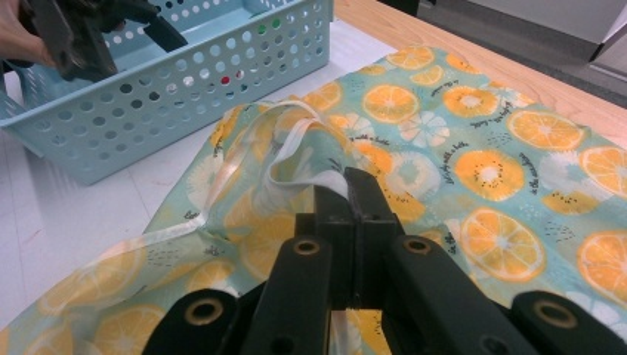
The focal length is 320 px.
The distance between the camera and the orange-slice print cloth bag at 472,163 comes out to 24.8 cm.
In camera coordinates, point 79,335 has a depth of 18.1 cm.
In this image, the depth of point 340,246 is roughly 8.0 cm.
Of the two, point 426,123 and point 429,30, the farther is point 429,30.
From point 586,145 to the orange-slice print cloth bag at 472,163 it is 8.4 cm.
The Euclidean distance from point 340,246 to point 318,340 measures 3.4 cm.
Point 586,145 sits 24.0 cm from the camera.
